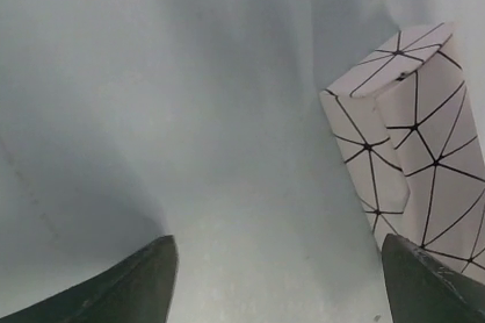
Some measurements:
Q1. Which way must you shift to be aligned with the white patterned case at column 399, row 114: left or right?
A1. Right.

Q2. How much approach distance remains between the fingertips and the white patterned case?
A2. About 42mm.

